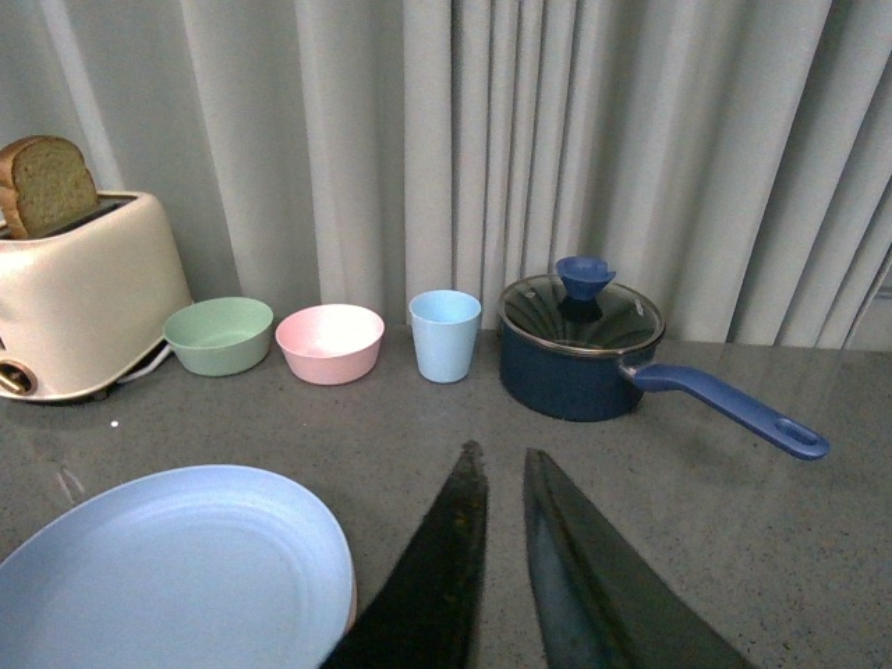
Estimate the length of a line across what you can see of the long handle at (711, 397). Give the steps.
True span ≈ 16.8 cm
Endpoints: (637, 365), (828, 448)
Span in the image = sqrt((828 - 637)^2 + (448 - 365)^2) = 208 px
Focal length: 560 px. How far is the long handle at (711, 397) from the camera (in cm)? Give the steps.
Depth = focal length * true span / span in the image = 560 * 16.8 / 208 = 45.2 cm
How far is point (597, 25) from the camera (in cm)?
51.4
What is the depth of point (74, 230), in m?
0.533
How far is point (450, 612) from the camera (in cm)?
6.4
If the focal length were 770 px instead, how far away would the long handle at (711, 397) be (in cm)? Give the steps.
Depth = focal length * true span / span in the image = 770 * 16.8 / 208 = 62.2 cm
